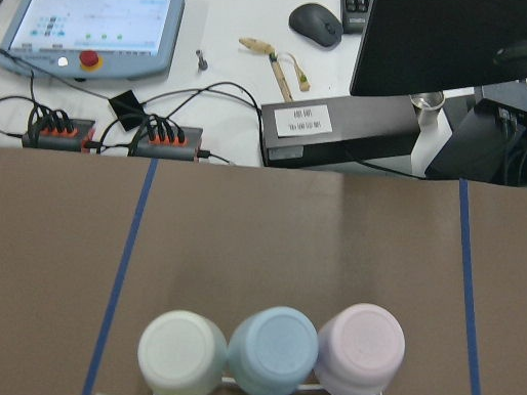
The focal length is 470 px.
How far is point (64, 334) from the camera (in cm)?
51.3
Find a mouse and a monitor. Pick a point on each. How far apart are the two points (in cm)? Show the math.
Mouse: pixel (312, 19), depth ~ 84.4 cm
Monitor: pixel (80, 30), depth ~ 83.2 cm
Gap in the image plane ~ 40.8 cm
Depth gap = 84.4 - 83.2 = 1.2 cm
Straight-line distance = sqrt(gap in the image plane**2 + depth gap**2) = sqrt(40.8**2 + 1.2**2) = 40.8 cm
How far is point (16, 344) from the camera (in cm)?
50.8
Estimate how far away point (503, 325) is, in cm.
52.1
